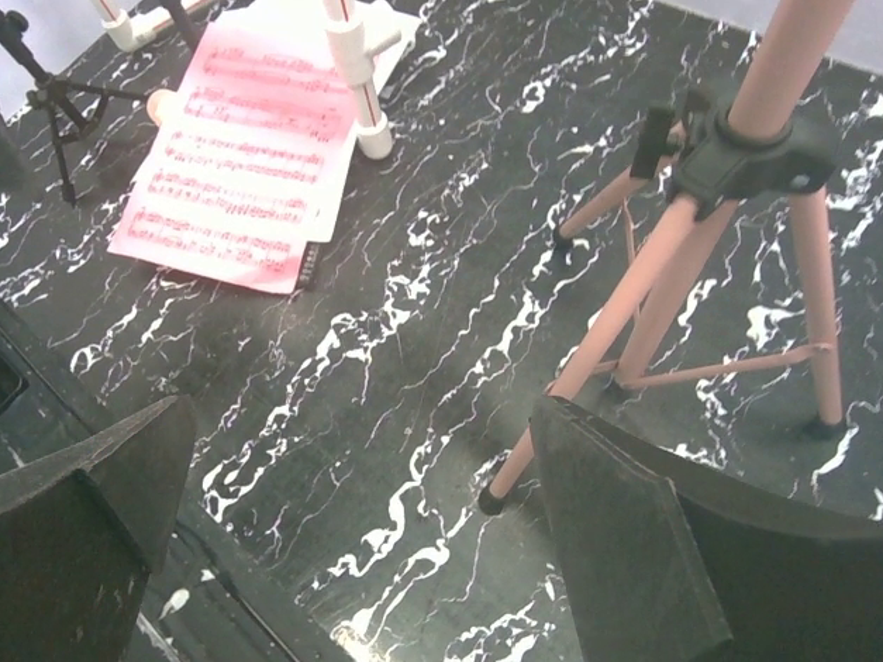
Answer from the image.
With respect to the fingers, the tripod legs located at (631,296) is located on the right.
